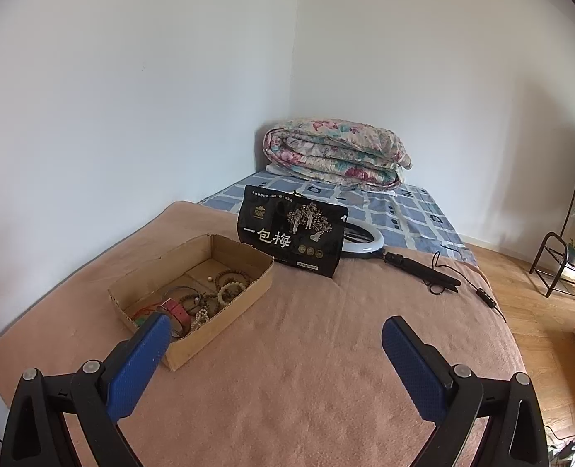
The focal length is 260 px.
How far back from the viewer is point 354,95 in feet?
4.775

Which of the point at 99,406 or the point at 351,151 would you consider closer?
the point at 99,406

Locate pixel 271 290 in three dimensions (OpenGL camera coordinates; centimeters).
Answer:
(-3.0, -10.9, -47.5)

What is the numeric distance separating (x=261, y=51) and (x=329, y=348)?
127.2cm

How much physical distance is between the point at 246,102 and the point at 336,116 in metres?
0.748

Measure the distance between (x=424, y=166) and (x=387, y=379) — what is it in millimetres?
1583

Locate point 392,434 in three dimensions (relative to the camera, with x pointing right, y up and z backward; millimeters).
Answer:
(139, -253, -228)

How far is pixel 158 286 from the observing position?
423 mm

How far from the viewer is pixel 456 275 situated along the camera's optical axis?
0.571 m

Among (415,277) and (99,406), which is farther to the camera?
(415,277)

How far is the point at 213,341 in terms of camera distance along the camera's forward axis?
347 millimetres

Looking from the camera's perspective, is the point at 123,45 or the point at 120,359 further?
the point at 123,45

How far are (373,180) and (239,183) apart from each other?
649 millimetres

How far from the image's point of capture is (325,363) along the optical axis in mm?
334

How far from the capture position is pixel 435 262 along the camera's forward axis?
0.621m

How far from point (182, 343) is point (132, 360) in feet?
0.795

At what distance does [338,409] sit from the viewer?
0.266 m

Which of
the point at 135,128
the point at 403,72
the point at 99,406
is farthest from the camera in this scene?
the point at 403,72

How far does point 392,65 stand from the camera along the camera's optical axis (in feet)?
4.242

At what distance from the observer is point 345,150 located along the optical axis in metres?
1.184

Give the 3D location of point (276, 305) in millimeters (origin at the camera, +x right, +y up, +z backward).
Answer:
(-20, -127, -440)

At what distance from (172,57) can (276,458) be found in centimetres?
88.6

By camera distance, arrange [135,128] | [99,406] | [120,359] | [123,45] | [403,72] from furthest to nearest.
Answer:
[403,72] > [135,128] > [123,45] > [120,359] > [99,406]
